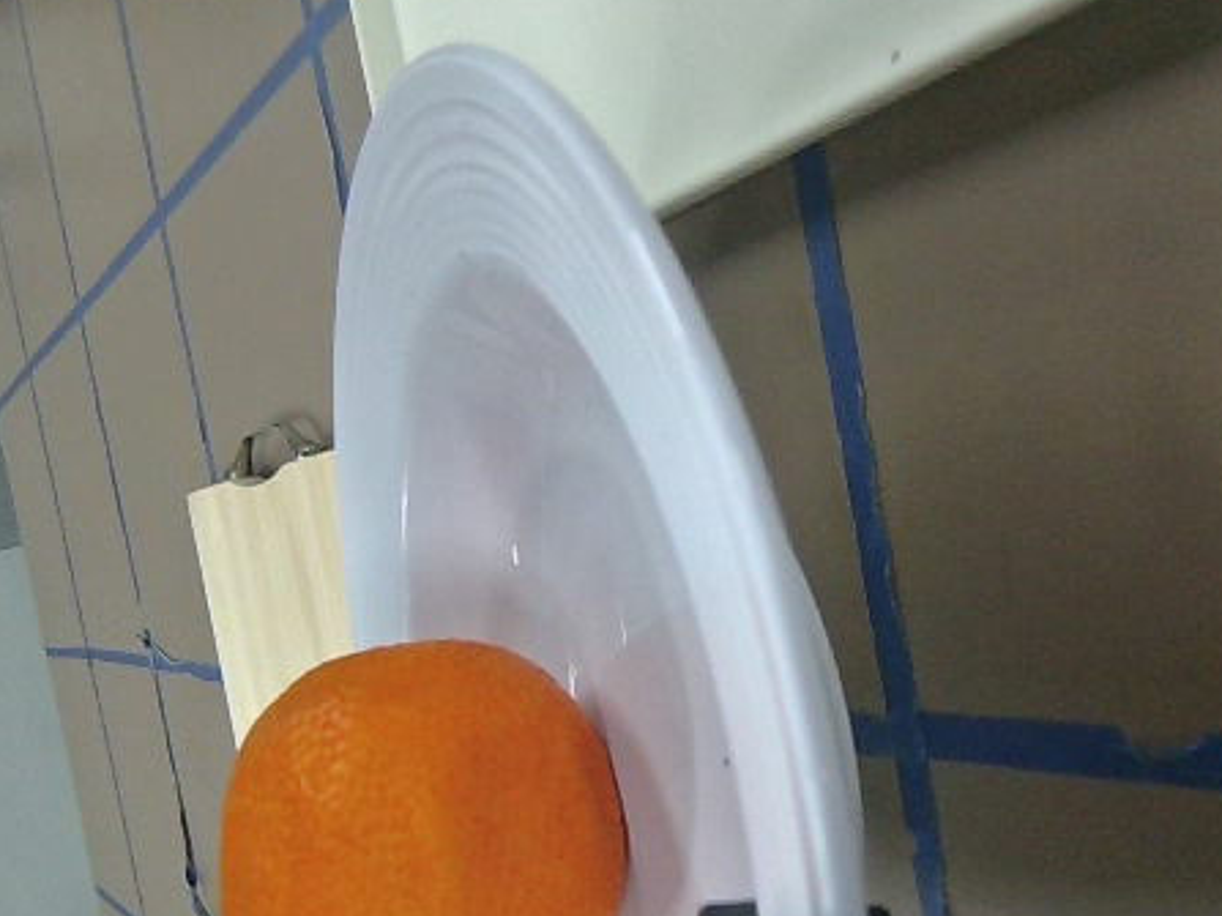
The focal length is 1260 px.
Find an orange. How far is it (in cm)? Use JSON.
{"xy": [425, 840], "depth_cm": 19.9}
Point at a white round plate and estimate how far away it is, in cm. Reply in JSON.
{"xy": [559, 499], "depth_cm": 23.5}
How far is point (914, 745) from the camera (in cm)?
26.1
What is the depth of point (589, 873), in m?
0.217
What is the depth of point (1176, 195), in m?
0.193
